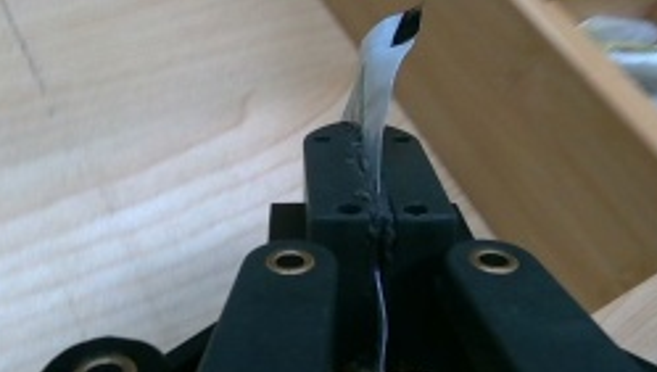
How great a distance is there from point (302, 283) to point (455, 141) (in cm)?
15.2

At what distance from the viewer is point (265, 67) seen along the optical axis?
23.1cm

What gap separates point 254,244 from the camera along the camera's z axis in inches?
7.40

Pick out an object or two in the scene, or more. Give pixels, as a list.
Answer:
- white tea bag [381, 69]

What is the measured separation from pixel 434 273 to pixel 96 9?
20.3 cm

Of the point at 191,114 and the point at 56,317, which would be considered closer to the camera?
the point at 56,317

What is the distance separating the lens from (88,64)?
21.5 centimetres

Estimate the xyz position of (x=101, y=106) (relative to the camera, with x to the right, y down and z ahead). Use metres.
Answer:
(-0.082, -0.029, 0.206)

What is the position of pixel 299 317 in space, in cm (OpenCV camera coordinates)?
(-0.3, 1.5, 6.5)

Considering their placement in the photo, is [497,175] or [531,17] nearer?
[531,17]

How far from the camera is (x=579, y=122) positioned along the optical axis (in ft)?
0.533

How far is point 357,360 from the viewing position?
3.41 inches

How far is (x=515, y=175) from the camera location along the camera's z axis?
19.0cm

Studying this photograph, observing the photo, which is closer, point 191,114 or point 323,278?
point 323,278

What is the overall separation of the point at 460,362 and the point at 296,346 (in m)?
0.027

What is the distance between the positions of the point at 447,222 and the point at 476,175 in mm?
129

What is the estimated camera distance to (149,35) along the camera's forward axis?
0.228 metres

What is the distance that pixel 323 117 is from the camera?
0.730ft
